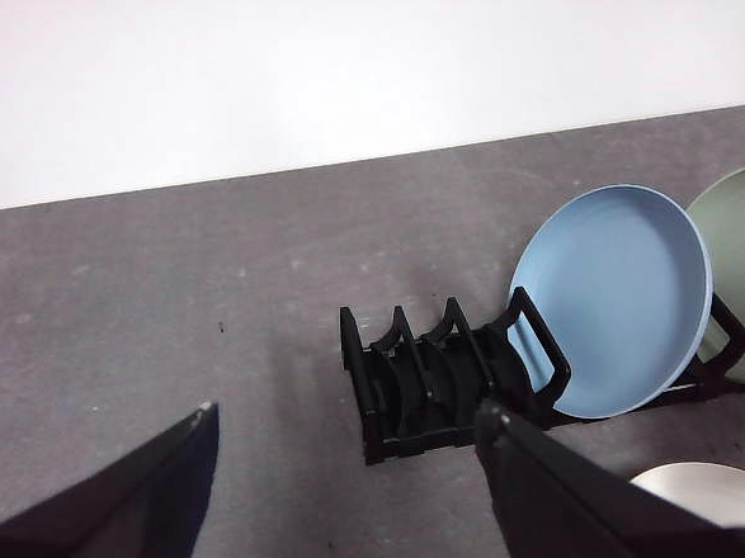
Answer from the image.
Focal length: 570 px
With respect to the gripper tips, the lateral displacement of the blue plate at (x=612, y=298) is 0.228 m right.
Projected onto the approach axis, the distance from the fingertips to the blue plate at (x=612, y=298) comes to 0.357 m.
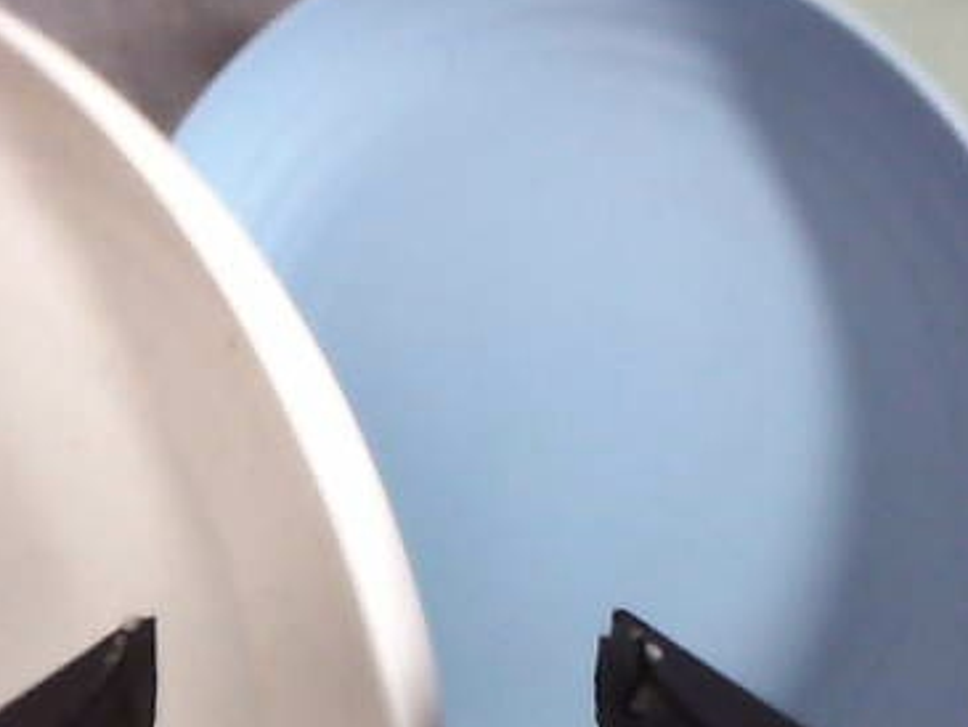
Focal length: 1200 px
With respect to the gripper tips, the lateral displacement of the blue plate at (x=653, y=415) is 0.053 m right.
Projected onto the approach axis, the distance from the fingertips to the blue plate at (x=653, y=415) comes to 0.104 m.
